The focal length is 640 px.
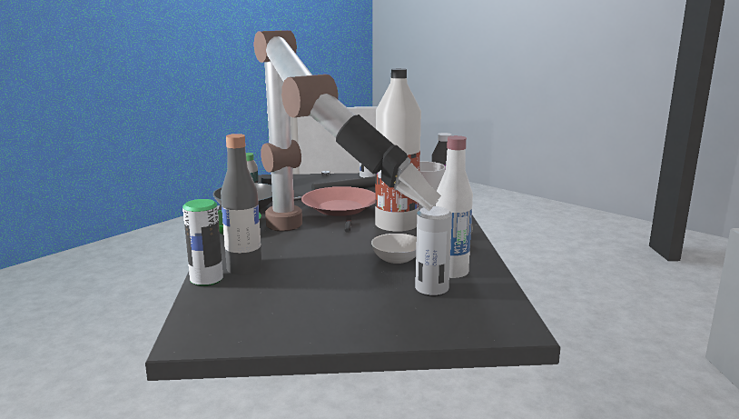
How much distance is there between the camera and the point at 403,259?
43.27 inches

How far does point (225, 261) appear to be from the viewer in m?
1.131

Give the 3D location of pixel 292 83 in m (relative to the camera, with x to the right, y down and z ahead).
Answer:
(-0.105, -0.173, 0.878)

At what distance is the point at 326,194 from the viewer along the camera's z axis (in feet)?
4.772

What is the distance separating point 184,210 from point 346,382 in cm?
145.5

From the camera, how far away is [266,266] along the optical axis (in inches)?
43.67

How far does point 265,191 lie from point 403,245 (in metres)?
0.423

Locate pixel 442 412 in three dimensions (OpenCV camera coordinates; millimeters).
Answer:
(244, 676, 2136)

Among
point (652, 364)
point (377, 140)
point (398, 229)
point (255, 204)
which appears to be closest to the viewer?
point (377, 140)

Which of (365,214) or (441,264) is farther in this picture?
(365,214)

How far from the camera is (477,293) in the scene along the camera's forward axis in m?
1.013

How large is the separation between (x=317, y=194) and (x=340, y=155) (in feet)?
4.599

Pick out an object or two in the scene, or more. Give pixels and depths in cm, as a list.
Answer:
- bowl (395, 245): 116.8 cm
- can (202, 242): 100.7 cm
- plate (339, 200): 144.5 cm
- bottle (404, 134): 120.9 cm

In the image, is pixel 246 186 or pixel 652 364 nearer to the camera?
pixel 246 186

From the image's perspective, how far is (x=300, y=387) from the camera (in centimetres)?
226.9

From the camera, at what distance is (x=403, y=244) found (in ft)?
3.829

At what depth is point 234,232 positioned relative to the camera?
105.3 centimetres

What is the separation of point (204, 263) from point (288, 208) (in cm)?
28.5
